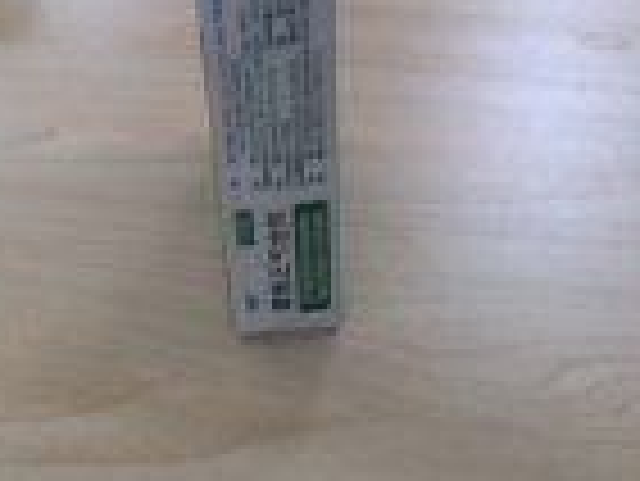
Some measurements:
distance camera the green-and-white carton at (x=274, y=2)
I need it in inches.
7.5 in

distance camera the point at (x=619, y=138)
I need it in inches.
12.7 in

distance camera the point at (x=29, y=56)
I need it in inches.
14.2 in

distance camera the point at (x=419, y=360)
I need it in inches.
9.9 in

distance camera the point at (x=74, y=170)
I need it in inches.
12.1 in

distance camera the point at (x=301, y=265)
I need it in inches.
9.4 in

